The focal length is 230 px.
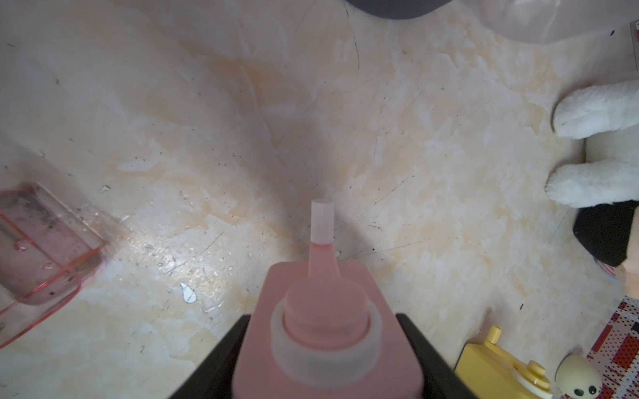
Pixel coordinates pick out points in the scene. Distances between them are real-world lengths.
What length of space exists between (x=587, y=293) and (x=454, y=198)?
15.90 inches

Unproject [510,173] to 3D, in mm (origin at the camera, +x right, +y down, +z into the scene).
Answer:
(226, -29, 269)

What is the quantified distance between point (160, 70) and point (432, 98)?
213 millimetres

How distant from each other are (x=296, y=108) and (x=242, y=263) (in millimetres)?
118

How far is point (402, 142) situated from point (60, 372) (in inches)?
11.58

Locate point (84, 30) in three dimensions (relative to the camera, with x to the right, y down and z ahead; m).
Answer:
(-0.127, -0.085, 0.123)

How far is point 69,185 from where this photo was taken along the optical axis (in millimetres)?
135

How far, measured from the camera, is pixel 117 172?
141 millimetres

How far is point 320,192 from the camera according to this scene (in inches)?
7.48

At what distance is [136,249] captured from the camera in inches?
6.01

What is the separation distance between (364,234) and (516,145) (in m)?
0.214

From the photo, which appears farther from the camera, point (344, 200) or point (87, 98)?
point (344, 200)

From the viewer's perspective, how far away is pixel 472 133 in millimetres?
236

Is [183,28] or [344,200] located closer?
[183,28]

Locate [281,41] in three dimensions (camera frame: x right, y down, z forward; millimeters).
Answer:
(-26, -102, 158)

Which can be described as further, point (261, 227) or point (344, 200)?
point (344, 200)

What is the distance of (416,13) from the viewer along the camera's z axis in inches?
7.24

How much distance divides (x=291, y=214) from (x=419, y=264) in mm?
153

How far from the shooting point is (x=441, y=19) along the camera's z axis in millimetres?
197

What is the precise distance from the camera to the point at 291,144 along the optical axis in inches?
6.85

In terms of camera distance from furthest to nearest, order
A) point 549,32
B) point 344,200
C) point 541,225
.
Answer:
1. point 541,225
2. point 549,32
3. point 344,200

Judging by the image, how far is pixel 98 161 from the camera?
13.7 cm

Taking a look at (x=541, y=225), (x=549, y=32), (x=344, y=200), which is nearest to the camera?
(x=344, y=200)
